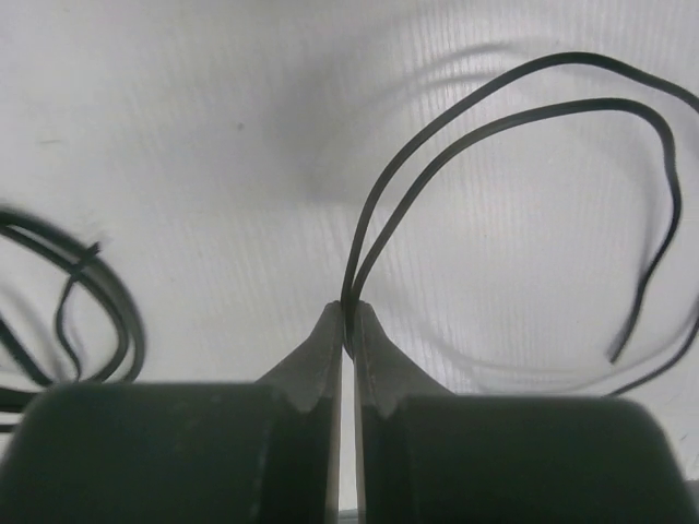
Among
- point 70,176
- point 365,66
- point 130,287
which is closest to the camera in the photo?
point 365,66

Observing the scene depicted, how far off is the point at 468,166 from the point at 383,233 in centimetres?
4.7

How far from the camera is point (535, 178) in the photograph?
0.185 meters

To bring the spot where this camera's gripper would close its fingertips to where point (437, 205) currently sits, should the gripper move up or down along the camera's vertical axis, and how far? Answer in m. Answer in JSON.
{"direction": "up", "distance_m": 0.045}

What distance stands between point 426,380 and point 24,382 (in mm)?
267

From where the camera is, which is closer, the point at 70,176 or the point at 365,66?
the point at 365,66

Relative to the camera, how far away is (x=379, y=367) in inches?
3.50

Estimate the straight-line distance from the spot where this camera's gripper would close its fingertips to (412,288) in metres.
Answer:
0.070

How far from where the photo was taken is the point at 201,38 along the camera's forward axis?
16.5 cm

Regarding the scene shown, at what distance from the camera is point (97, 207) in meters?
0.197

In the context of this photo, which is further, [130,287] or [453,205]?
[130,287]

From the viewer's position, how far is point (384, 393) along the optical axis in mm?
74

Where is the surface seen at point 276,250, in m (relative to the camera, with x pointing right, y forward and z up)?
(-0.035, 0.204, 0.008)

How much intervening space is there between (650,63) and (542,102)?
4.2cm

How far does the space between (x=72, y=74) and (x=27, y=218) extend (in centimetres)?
7.4

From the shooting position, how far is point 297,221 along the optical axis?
0.197m

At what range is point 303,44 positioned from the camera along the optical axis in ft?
0.540

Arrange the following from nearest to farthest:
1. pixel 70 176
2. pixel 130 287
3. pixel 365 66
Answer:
pixel 365 66 → pixel 70 176 → pixel 130 287

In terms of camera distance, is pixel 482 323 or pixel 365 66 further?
pixel 482 323

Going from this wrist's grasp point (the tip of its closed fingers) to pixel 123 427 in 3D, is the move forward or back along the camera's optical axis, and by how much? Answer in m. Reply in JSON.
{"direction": "back", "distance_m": 0.117}

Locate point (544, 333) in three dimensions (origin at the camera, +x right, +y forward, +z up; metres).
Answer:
(0.101, 0.222, -0.034)

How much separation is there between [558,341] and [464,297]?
59 millimetres

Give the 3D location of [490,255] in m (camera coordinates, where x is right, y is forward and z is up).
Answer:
(0.067, 0.202, 0.006)

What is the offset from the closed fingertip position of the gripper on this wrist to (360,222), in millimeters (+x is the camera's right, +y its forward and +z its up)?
(6, 47, 39)

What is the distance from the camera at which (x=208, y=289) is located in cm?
21.5

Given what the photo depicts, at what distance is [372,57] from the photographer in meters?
0.166

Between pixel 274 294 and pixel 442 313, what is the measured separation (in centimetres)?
8.6
